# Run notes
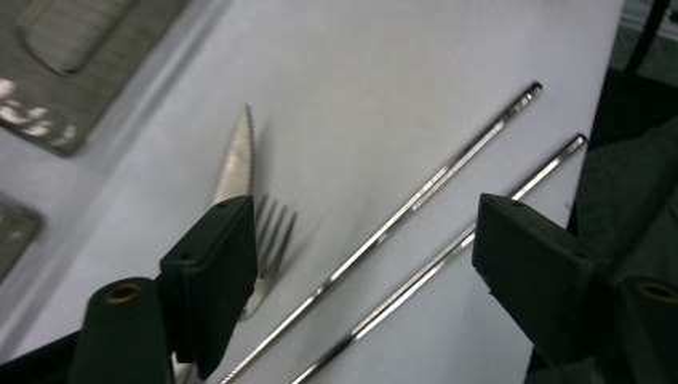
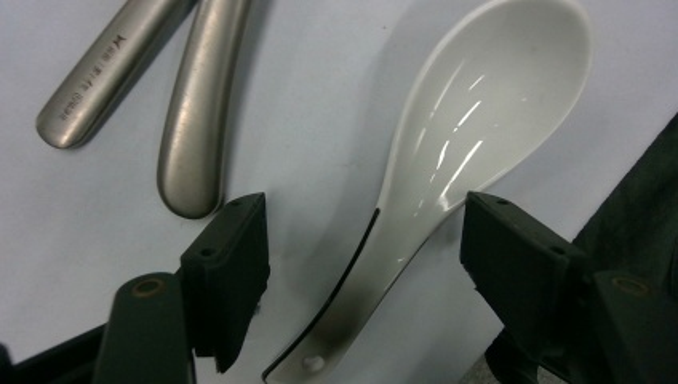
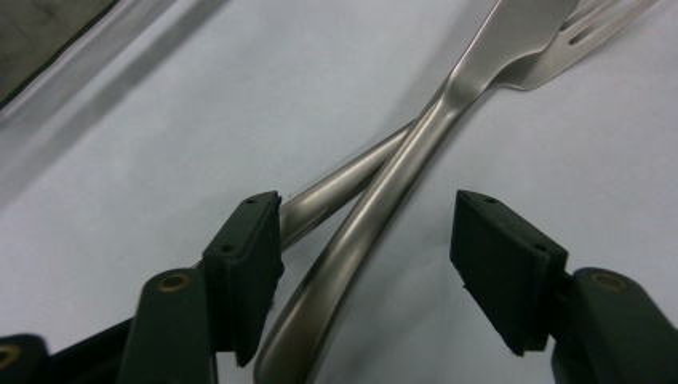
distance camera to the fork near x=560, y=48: 0.12 m
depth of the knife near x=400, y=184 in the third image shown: 0.11 m
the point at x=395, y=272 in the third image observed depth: 0.12 m
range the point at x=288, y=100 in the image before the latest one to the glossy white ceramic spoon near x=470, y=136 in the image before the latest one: 0.05 m
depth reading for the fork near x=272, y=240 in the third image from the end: 0.18 m
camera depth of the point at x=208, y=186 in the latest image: 0.12 m
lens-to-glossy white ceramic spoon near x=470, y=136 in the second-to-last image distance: 0.09 m
